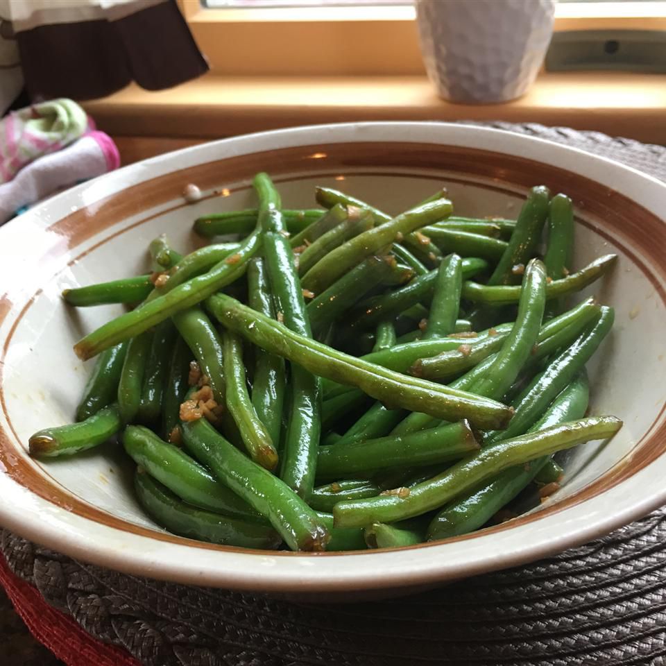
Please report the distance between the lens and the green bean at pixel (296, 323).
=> Around 28.7 centimetres
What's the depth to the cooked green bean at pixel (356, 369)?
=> Around 26.4 centimetres
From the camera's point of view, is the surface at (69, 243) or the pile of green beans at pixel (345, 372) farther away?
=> The surface at (69, 243)
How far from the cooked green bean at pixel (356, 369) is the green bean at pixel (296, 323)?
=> Around 3.1 centimetres
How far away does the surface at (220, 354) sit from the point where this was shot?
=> Around 28.5 centimetres
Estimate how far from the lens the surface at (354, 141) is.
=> Around 36.6 centimetres
